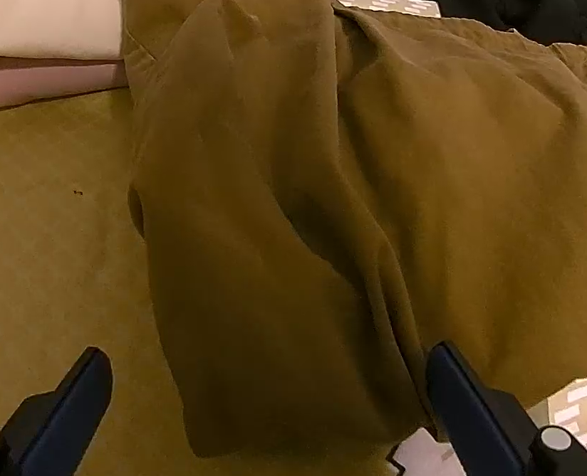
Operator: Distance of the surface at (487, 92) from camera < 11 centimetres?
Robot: No.
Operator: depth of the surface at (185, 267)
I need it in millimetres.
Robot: 104
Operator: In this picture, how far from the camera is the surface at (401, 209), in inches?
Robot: 5.3
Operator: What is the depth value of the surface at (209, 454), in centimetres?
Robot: 10.6
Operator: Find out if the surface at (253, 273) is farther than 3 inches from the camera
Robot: Yes.
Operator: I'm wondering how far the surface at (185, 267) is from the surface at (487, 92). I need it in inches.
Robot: 6.0
